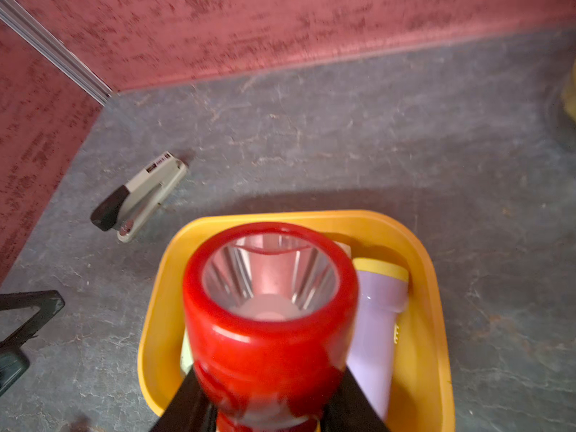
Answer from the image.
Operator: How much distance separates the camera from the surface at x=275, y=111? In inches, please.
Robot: Roughly 14.5 inches
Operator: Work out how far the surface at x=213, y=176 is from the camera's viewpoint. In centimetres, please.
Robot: Roughly 35.8 centimetres
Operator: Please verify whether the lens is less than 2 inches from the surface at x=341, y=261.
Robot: Nope
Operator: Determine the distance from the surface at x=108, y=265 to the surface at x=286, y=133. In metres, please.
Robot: Roughly 0.337 metres
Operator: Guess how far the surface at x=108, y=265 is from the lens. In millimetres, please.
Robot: Roughly 359 millimetres
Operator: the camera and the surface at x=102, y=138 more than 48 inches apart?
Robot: Nope
